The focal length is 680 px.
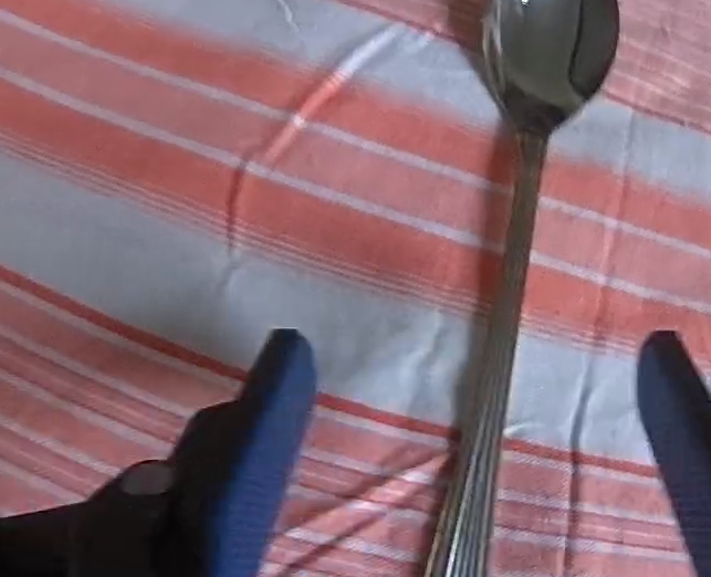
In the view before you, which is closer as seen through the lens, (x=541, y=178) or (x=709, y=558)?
(x=709, y=558)

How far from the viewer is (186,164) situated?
0.499 feet

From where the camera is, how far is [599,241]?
16.4cm

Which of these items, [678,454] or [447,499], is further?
[447,499]

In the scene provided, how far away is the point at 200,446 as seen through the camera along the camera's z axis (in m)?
0.091

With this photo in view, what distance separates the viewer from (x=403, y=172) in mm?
162

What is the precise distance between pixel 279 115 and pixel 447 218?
48 millimetres

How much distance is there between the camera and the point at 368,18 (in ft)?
0.590

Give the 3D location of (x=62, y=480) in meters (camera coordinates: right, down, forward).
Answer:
(-0.057, 0.038, 0.120)

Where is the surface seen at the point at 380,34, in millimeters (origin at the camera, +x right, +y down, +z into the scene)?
(6, -69, 178)

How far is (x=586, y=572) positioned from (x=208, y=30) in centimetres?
15.8

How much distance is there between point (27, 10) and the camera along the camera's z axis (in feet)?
0.527

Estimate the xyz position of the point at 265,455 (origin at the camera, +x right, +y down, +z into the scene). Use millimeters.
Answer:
(-13, 24, 97)

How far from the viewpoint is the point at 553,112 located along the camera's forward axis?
0.172 meters

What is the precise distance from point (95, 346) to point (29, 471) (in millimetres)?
29

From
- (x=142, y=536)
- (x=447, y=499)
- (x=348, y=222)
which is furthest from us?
(x=348, y=222)

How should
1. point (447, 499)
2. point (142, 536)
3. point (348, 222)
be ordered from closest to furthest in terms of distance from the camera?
point (142, 536) < point (447, 499) < point (348, 222)

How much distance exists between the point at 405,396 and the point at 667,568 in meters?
0.070

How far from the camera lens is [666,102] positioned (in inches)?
7.44

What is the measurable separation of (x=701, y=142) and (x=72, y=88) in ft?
0.586

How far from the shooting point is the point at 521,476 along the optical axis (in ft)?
0.445

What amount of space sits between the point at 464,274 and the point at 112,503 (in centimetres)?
9.8

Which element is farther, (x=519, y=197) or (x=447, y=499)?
(x=519, y=197)
